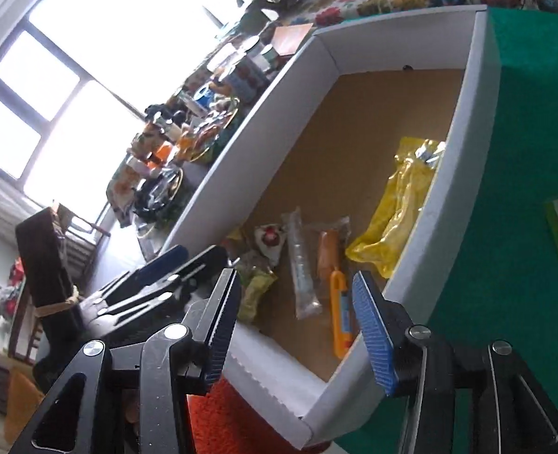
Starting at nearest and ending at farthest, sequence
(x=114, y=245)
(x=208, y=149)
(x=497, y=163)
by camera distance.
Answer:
(x=497, y=163) < (x=208, y=149) < (x=114, y=245)

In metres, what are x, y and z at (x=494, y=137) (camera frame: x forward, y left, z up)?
(0.241, -0.238, 0.095)

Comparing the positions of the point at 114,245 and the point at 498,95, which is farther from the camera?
the point at 114,245

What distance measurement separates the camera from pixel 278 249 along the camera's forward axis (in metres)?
0.363

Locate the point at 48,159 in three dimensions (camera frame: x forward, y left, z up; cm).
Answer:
(228.6, 249.3, 64.6)

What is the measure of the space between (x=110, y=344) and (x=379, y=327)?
14.1 cm

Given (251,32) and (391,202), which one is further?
(251,32)

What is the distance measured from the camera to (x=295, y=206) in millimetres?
388

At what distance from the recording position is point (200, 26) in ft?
8.635

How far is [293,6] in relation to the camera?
1.205 m

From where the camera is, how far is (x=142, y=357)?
0.068 metres

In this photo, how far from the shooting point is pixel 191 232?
15.61 inches

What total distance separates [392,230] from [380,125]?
0.174m

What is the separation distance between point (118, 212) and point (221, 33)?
1.156m

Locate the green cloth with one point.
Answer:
(553, 79)

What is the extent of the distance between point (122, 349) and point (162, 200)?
764 mm

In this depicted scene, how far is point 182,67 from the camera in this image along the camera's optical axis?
109.74 inches

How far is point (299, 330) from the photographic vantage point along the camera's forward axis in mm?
296
